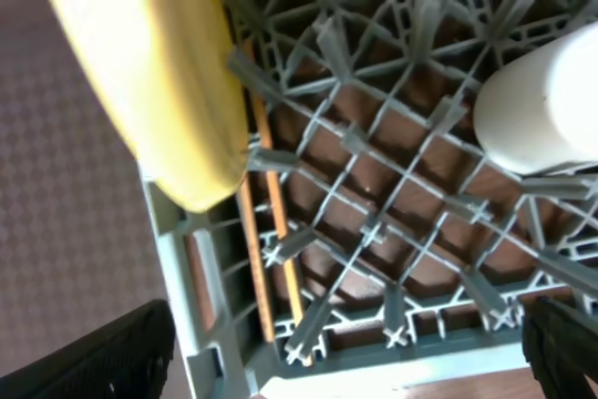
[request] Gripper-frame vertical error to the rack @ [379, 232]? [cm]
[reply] 6.1 cm down
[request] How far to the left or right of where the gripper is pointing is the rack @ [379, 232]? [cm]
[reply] 2.5 cm to the right
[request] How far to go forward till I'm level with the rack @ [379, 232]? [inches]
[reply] 6.2 in
